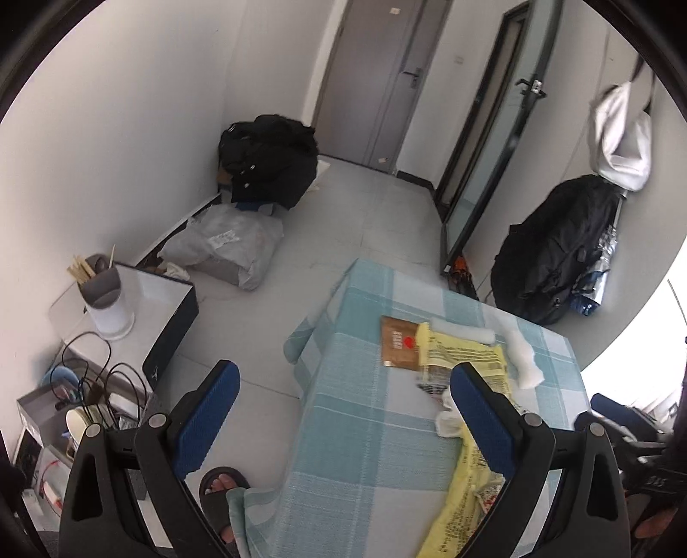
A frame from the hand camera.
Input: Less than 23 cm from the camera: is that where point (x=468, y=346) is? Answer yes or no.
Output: No
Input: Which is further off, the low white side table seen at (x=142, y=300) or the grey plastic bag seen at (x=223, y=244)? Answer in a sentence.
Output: It's the grey plastic bag.
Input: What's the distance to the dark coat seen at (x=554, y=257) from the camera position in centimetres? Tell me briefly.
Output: About 46.7 cm.
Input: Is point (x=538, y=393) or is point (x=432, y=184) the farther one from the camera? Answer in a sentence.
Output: Point (x=432, y=184) is the more distant one.
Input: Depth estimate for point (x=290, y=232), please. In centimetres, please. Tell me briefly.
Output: Estimated at 115.0 cm.
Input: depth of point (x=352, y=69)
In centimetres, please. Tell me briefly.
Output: About 167.7 cm.
